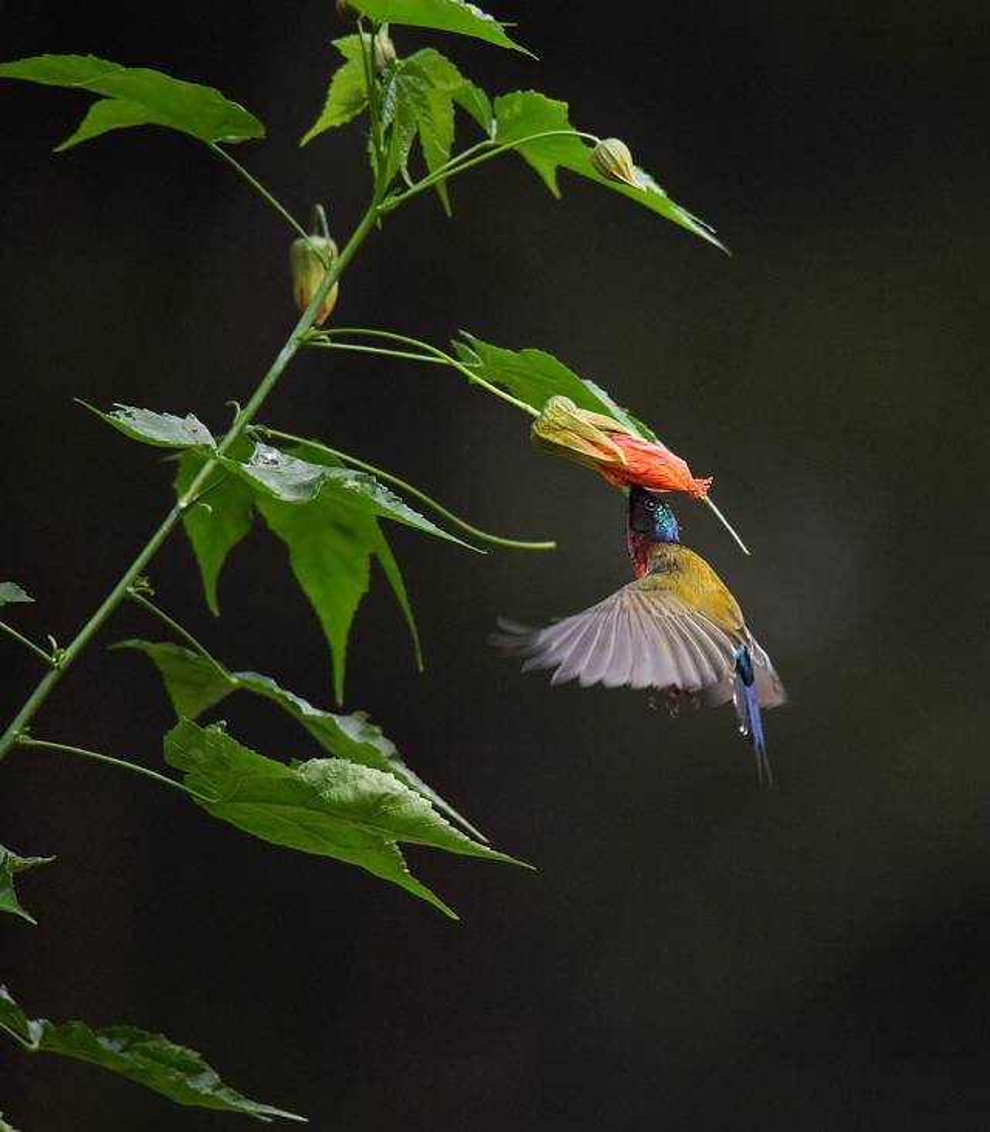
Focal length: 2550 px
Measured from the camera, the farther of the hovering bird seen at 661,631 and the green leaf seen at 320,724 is the hovering bird.
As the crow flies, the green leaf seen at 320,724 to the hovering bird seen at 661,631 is 5.6 in.
